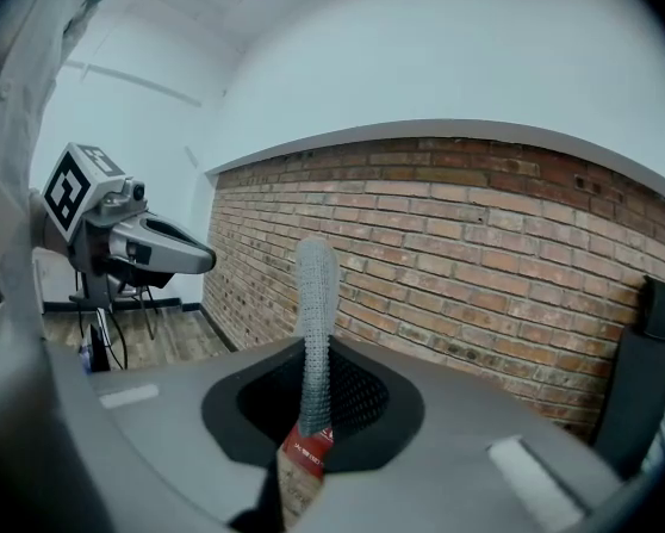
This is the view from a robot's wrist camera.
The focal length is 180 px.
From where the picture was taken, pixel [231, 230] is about 49 in away.
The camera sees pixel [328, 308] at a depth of 4 in.
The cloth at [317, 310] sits 4 in from the camera.
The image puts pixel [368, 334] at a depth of 26 in.
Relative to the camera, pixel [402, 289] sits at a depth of 23 in.
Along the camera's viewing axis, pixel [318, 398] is 4 in out.
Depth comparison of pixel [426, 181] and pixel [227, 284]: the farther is pixel [227, 284].
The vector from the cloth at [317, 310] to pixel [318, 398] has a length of 2 in.
